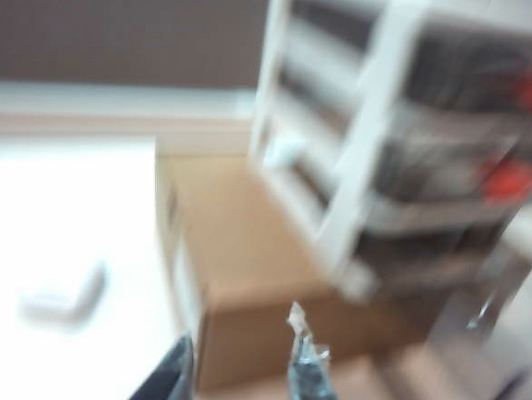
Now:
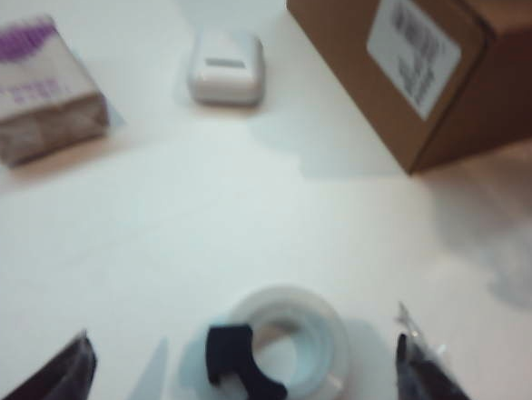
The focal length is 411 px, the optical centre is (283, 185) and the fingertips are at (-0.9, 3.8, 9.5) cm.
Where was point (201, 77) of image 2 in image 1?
[32, 305]
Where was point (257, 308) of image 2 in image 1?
out of view
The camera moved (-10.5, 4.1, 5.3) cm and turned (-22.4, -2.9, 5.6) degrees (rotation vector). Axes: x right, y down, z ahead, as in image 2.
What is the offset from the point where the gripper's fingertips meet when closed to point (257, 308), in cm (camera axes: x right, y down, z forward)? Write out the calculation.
Same point in image 1: out of view, so can't triangulate
Depth by eye: about 15.7 cm
Right of the camera = (x - centre x) * depth / focal length = (257 - 283) * 15.7 / 411 = -1.0 cm
Down from the camera = (y - centre y) * depth / focal length = (308 - 185) * 15.7 / 411 = 4.7 cm
Offset = (right, down, depth) - fingertips = (-1.0, 4.7, 15.7) - (-0.9, 3.8, 9.5) = (-0.1, 0.9, 6.2) cm
Between the fingers? no
